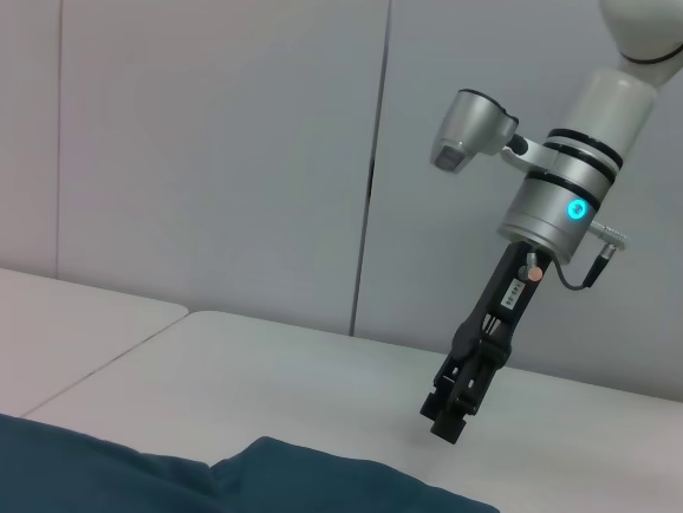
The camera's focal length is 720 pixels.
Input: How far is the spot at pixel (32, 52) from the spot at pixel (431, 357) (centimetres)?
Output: 58.7 cm
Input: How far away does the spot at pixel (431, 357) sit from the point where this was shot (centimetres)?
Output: 79.3 cm
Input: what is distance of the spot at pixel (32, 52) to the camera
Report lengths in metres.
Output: 0.860 m
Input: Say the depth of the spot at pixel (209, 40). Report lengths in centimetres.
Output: 80.6 cm
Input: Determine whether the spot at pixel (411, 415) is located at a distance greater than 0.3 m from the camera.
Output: yep
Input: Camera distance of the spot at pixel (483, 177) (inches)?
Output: 30.2 in
